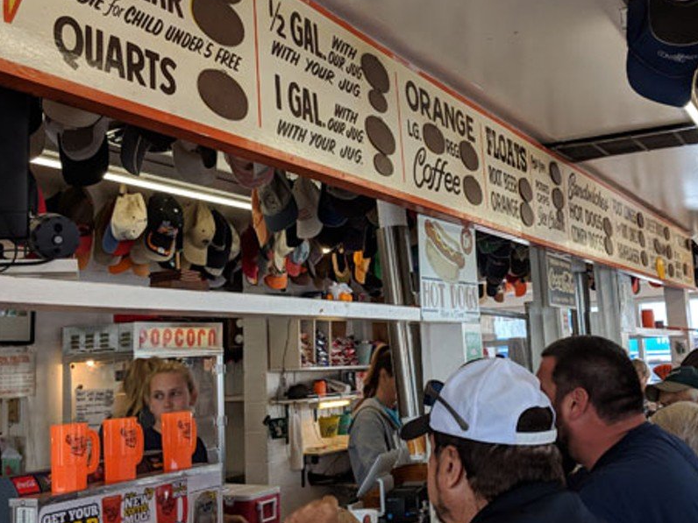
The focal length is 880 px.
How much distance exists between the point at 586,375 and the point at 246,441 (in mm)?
7549

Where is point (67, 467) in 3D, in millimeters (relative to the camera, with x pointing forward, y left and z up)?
(2720, 838, -613)

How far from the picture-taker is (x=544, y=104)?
16.1ft

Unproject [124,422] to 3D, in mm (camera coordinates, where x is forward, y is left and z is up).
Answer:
(2965, 732, -526)

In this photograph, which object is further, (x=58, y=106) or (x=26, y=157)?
(x=58, y=106)

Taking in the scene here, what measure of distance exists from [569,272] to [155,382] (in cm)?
341

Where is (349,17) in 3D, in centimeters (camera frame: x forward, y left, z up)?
(353, 0, 99)

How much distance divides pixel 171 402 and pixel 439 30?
2252mm

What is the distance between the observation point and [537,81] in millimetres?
4482

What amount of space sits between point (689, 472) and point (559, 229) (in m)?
3.75

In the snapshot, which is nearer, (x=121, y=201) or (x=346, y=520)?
(x=346, y=520)

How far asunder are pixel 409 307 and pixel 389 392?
2.97 feet

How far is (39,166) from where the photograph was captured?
657 centimetres

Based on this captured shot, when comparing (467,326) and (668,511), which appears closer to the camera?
(668,511)

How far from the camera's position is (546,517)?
148cm

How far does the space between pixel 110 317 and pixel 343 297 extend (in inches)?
93.8

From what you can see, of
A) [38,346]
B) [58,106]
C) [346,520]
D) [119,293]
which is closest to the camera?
[346,520]

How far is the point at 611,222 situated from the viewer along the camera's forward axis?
7.21 meters

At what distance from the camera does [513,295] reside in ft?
44.1

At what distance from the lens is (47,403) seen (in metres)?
8.46

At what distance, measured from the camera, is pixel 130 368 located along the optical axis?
15.3 feet

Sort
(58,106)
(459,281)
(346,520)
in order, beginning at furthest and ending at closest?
(459,281)
(58,106)
(346,520)

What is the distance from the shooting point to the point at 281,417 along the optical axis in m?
9.79
